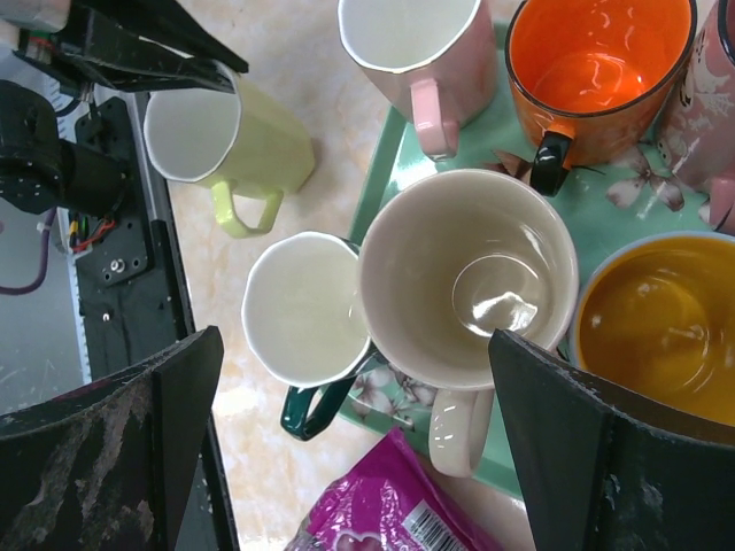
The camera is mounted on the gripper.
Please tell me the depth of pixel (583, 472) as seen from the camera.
8.8 cm.
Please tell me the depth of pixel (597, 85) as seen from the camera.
29.5 cm.
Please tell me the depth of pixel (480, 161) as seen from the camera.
32.9 cm.
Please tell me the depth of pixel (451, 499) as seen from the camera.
28.3 cm.
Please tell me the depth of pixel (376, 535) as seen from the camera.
26.7 cm.
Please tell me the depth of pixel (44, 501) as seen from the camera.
6.6 cm.
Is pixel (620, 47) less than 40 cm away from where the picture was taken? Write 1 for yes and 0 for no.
1
